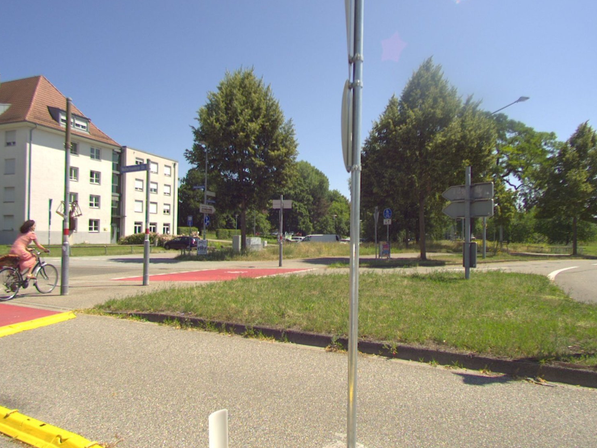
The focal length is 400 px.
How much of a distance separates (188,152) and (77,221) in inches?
1011

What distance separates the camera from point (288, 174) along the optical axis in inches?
1051

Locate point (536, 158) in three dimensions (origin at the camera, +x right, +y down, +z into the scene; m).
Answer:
(24.73, -6.60, 42.71)

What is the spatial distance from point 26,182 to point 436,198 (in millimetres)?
37002

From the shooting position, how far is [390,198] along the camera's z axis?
23.3 m

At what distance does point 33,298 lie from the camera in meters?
8.88

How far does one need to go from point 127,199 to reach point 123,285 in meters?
42.4

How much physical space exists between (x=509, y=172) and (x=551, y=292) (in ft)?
115

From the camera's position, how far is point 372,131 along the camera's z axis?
2.68 metres

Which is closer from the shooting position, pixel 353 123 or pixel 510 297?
pixel 353 123

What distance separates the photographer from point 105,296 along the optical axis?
9327mm

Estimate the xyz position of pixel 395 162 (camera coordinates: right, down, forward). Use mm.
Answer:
(5812, -3574, 24286)

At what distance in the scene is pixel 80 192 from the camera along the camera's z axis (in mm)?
43845

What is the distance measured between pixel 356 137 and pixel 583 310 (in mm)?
6591

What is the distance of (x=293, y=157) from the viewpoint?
26.4 metres

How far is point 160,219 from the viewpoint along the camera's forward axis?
185 feet

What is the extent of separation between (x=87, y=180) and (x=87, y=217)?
412 centimetres

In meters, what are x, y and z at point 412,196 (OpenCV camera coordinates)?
(7.35, -1.73, 26.18)

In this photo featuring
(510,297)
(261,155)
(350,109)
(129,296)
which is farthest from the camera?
(261,155)

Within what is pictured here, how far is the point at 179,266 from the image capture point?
20170 millimetres

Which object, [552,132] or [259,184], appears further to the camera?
[552,132]

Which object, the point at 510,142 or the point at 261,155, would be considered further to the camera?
the point at 510,142

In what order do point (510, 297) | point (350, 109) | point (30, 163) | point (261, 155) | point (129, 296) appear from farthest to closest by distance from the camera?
point (30, 163)
point (261, 155)
point (129, 296)
point (510, 297)
point (350, 109)
